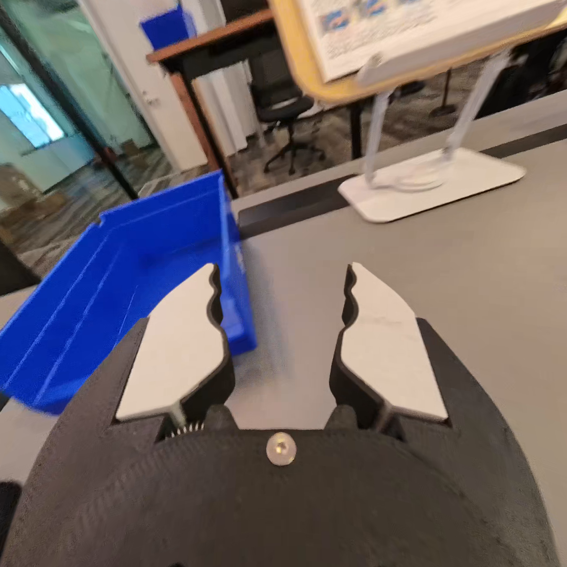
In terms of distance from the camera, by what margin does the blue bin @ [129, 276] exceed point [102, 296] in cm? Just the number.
6.7
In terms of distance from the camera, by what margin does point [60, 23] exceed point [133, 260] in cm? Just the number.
296.0
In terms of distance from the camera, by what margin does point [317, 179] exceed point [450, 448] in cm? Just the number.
45.8
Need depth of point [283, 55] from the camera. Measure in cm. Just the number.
220.6
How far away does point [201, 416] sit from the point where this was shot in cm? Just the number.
6.8
